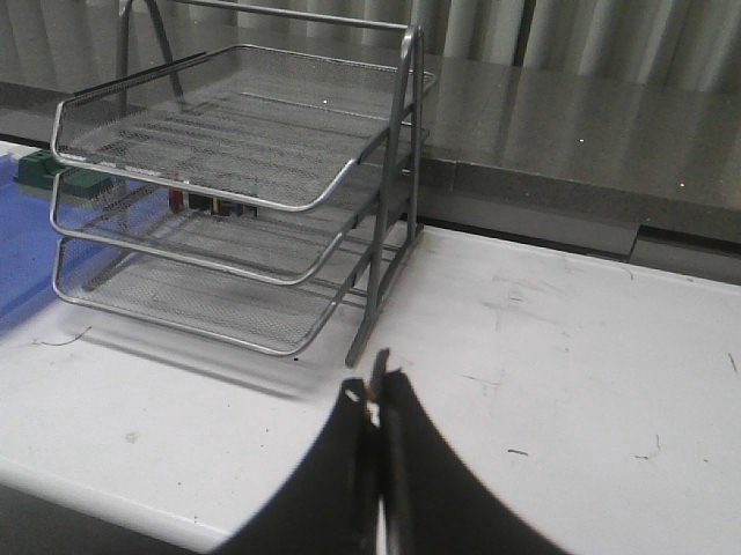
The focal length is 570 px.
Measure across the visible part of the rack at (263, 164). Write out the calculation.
Real size ≈ 34.8 cm
Edge pixels: (66, 165), (416, 198)
Size in pixels = √((416 - 66)² + (198 - 165)²) = 352 px
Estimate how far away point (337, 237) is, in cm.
44.7
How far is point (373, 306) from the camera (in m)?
0.541
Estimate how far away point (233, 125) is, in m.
0.568
